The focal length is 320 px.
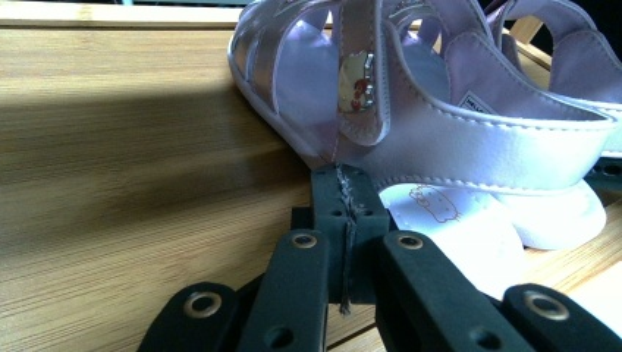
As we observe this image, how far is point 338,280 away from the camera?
0.08 metres

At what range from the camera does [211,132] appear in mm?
138

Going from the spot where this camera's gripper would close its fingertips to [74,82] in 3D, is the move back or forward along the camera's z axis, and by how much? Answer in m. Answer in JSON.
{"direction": "forward", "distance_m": 0.025}

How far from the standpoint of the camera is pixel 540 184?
8.9 cm

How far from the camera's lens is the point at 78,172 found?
0.11 metres

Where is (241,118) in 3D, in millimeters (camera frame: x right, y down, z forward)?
(-33, -27, 149)

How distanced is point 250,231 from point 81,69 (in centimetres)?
11.4

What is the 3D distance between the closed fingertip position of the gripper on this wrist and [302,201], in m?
0.02

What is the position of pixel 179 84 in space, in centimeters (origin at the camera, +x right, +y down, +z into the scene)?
(-6.4, -4.5, 15.4)

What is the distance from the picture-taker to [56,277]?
0.09 meters

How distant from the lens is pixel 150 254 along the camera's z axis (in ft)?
0.32

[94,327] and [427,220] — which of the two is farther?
[427,220]

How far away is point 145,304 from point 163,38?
14.8cm

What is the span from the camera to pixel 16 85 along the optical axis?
0.13 meters

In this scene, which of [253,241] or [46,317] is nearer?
[46,317]

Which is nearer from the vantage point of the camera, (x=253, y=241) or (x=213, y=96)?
(x=253, y=241)

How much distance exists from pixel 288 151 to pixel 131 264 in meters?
0.07

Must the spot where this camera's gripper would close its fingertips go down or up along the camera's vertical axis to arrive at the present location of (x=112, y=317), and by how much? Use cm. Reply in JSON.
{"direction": "down", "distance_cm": 3.0}

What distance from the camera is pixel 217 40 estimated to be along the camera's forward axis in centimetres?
18.9

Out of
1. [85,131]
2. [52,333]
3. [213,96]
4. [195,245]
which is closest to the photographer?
[52,333]

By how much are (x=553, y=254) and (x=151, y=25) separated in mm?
227

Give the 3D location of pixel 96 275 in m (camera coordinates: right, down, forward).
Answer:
(-0.061, 0.028, 0.089)

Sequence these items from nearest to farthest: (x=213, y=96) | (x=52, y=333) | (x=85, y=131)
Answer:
(x=52, y=333) → (x=85, y=131) → (x=213, y=96)

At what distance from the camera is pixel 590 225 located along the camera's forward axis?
4.85 inches

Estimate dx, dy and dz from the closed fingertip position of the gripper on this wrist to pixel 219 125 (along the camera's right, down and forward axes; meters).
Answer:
(-0.050, -0.030, 0.028)

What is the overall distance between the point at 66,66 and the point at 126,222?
9.4cm

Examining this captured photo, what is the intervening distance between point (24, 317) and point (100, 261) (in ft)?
0.06
